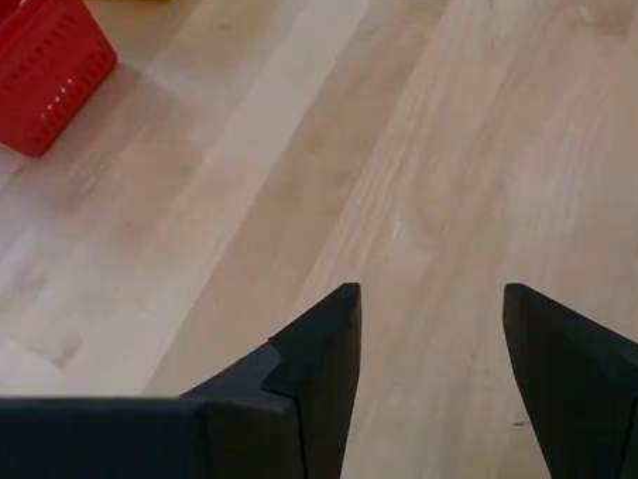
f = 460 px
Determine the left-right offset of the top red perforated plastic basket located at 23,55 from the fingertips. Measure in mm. 217 mm to the left, roughly.
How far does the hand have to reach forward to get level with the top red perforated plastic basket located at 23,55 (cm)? 17.8 cm along the approach axis.
